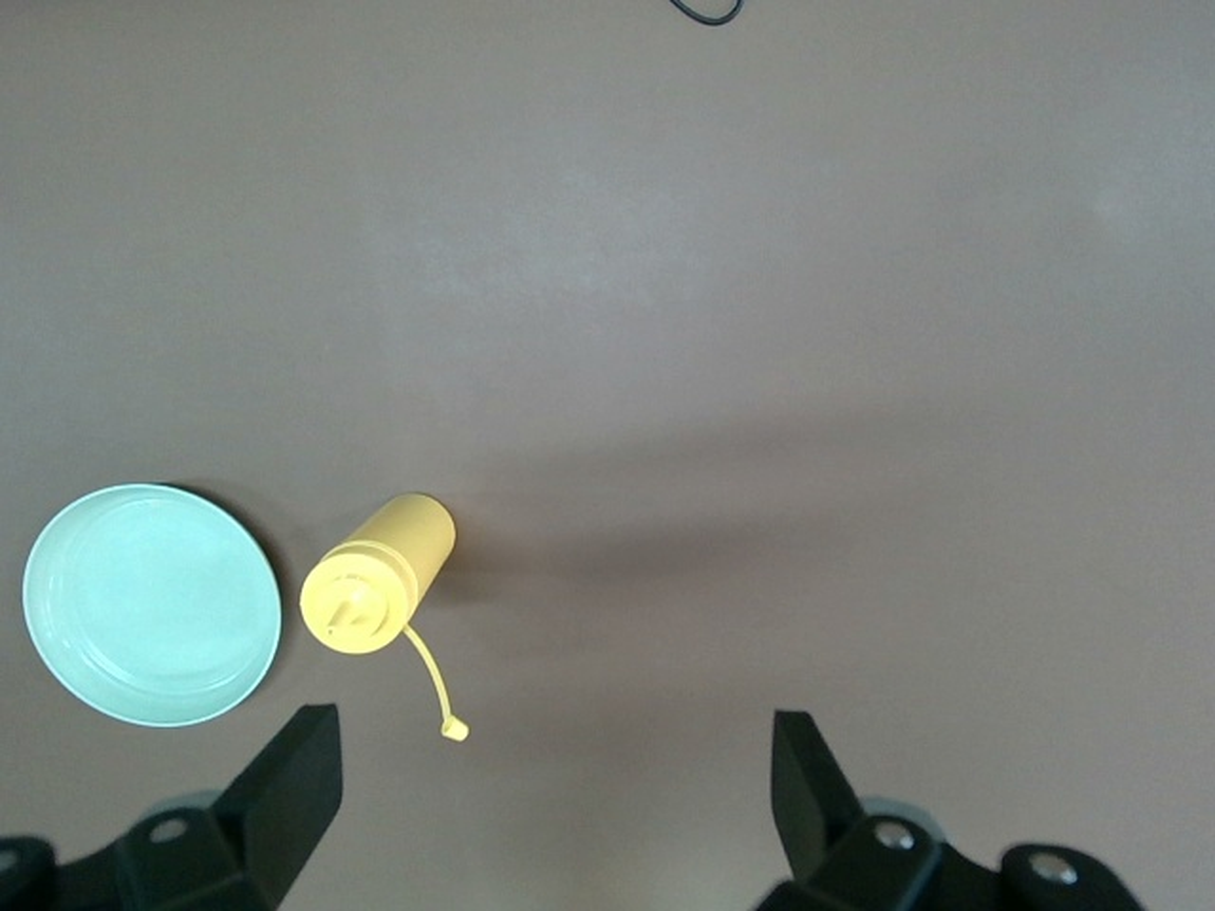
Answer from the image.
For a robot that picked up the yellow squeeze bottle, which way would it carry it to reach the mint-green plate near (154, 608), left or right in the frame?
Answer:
left
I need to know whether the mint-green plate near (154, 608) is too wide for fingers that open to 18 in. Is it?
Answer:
no
